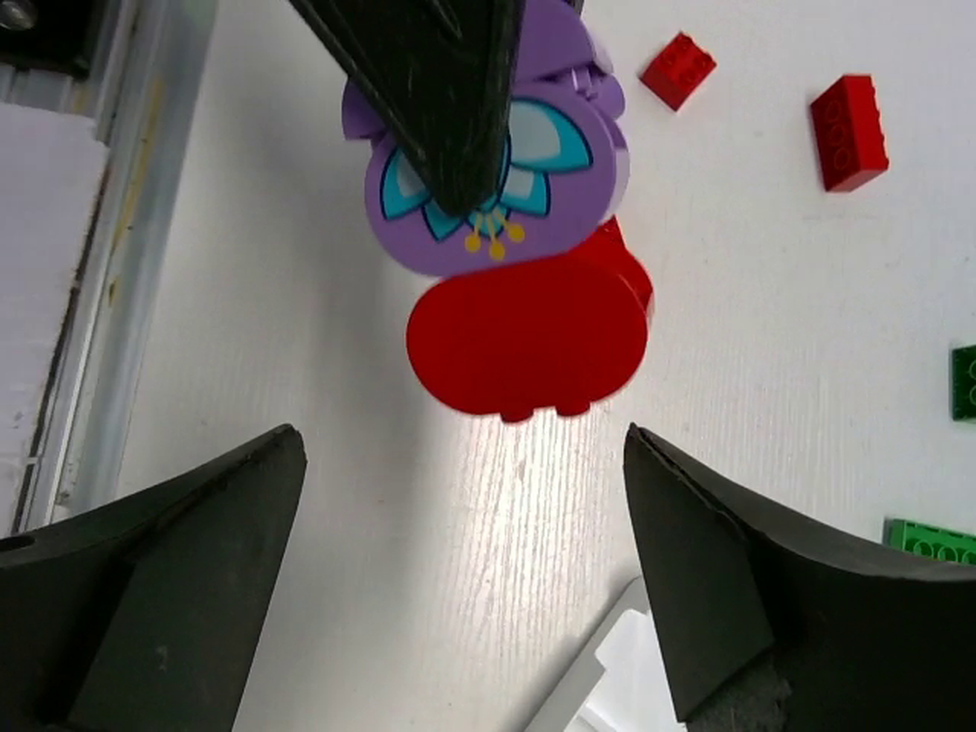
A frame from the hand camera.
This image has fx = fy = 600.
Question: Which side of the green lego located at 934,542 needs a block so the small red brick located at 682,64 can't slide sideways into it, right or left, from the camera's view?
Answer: Left.

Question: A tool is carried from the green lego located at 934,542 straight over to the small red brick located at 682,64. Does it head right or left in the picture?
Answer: Left.

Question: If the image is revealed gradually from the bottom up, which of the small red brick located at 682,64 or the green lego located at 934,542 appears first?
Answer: The green lego.

